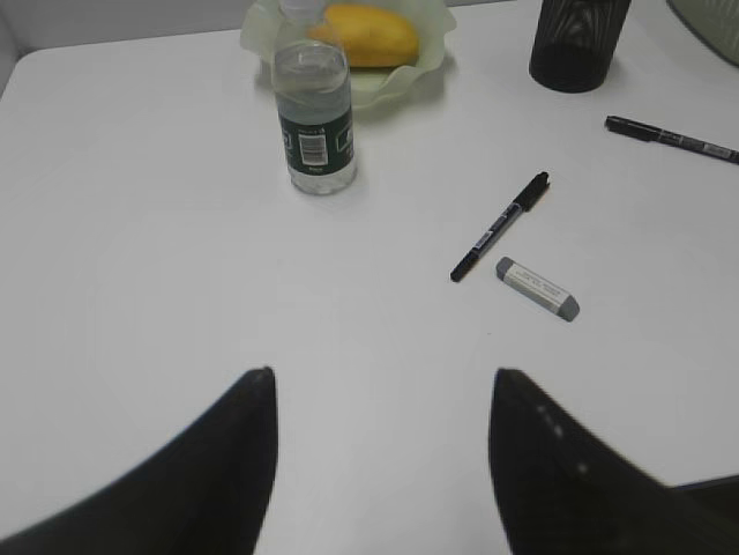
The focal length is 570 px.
Measuring distance in pixels from the image's bottom edge, which of the pen @ (499,226) or the bottle @ (314,116) is closer? Answer: the pen
Suppose the pen @ (499,226) gets bumped rightward in the photo. Does that move it toward the centre? Answer: no
Swiping the bottle @ (314,116) toward the gripper: right or left, from the camera's view? Answer: right
Using column numbers that increase to the right, is the column of the bottle @ (314,116) the bigger number compared with the eraser @ (537,288)? Answer: no
Would pushing the eraser @ (537,288) toward the gripper mean moving it rightward in the camera's view? Answer: no
